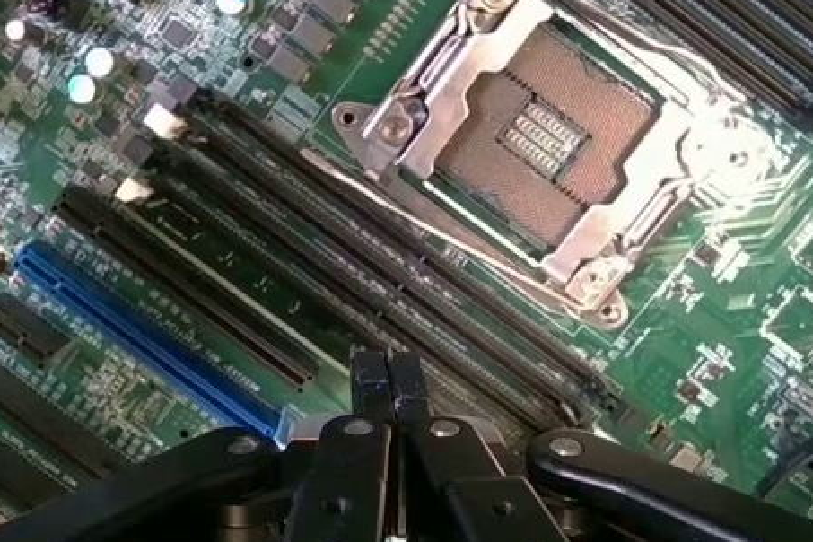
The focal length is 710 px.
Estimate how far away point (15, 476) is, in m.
0.211
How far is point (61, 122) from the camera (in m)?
0.207
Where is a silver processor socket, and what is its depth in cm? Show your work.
Pixel: (541, 139)
Edges: (475, 250), (630, 24)
Apparent size = √((630 − 475)² + (250 − 24)²) = 274 px
True size ≈ 7.5 cm
Distance = focal length × true size / apparent size = 710 × 7.5 / 274 = 19.4 cm
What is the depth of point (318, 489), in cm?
9.0
